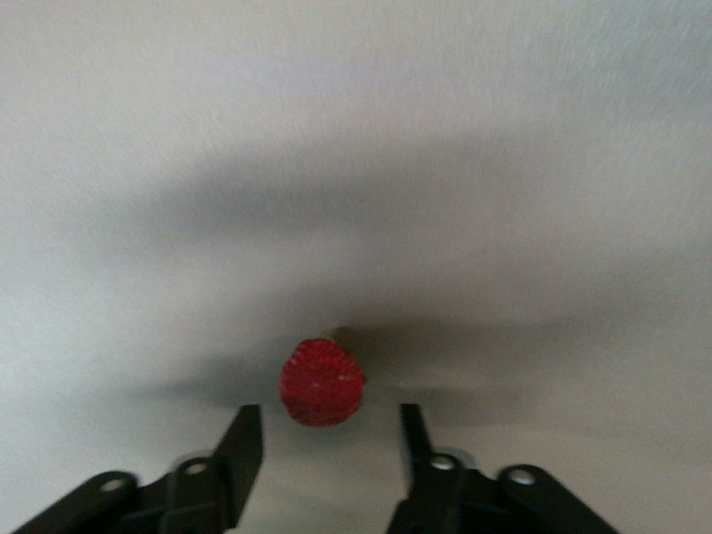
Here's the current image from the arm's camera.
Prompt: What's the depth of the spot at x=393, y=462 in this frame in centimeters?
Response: around 18.3cm

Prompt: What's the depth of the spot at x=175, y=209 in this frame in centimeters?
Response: around 17.3cm

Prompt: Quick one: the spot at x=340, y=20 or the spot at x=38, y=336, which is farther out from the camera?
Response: the spot at x=38, y=336

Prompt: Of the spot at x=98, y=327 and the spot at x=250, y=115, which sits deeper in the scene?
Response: the spot at x=98, y=327

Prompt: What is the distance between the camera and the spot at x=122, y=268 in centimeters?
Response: around 18.7cm

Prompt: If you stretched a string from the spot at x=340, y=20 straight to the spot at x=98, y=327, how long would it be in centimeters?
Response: around 17.5cm

